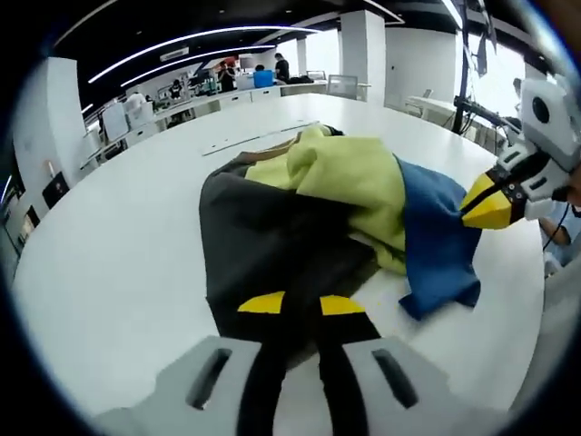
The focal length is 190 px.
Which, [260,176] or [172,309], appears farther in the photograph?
[260,176]

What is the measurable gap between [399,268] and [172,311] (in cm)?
17.8

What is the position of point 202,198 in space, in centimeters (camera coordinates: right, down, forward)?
(-10.3, -1.7, 18.7)

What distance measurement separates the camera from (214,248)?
143 mm

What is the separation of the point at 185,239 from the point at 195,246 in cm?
1.9

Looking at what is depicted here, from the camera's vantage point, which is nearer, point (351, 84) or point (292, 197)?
point (292, 197)

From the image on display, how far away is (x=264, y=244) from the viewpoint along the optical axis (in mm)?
129

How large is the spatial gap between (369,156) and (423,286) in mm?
95

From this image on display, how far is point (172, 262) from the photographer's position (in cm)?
14.6

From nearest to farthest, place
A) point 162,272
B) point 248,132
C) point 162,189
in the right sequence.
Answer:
point 162,272, point 162,189, point 248,132

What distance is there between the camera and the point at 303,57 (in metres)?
4.552

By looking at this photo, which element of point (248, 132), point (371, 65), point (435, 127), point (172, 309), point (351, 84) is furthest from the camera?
point (371, 65)

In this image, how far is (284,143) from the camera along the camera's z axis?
33.3cm

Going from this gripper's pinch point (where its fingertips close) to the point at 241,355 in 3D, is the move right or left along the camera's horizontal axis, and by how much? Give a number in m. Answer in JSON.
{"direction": "left", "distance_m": 0.018}

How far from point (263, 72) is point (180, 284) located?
267.3cm

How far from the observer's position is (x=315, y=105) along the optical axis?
64.3 cm

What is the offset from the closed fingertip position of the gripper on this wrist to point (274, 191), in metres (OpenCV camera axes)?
(-0.015, -0.067, 0.014)

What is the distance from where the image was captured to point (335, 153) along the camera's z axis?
11.8 cm

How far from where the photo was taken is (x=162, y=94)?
3961mm

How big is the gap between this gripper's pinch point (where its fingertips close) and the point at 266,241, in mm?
38

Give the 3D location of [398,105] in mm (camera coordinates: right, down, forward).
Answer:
(2526, -2738, 3814)

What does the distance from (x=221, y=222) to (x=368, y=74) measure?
4.410 m

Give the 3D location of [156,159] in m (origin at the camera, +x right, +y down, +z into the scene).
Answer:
(-0.360, -0.138, 0.372)

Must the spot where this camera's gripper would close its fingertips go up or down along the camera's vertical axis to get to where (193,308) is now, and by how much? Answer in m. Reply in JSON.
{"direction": "down", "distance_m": 0.020}

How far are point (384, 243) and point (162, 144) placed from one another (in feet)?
2.132

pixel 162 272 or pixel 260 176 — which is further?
pixel 260 176

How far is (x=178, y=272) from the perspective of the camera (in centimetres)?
13.9
